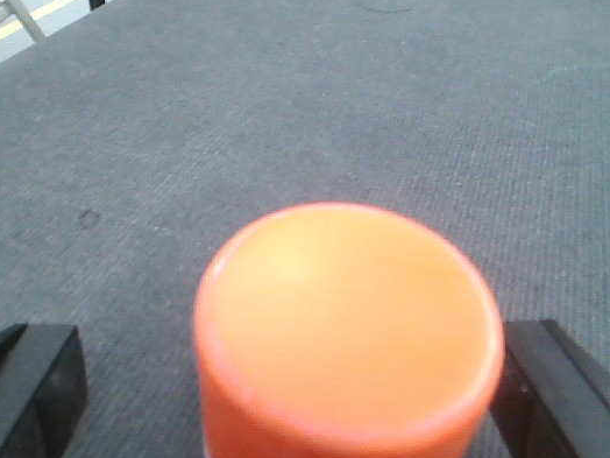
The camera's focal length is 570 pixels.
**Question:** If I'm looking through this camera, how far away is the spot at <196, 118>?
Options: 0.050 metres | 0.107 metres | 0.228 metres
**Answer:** 0.228 metres

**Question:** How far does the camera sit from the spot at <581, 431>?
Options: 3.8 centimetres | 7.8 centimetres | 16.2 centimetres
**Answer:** 7.8 centimetres

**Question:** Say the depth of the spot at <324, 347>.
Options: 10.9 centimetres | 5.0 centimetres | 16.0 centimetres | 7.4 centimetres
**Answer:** 7.4 centimetres

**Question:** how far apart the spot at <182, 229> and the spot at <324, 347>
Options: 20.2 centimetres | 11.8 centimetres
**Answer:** 11.8 centimetres

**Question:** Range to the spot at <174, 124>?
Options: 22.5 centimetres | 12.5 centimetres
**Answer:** 22.5 centimetres

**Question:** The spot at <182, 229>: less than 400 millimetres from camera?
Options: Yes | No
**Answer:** Yes

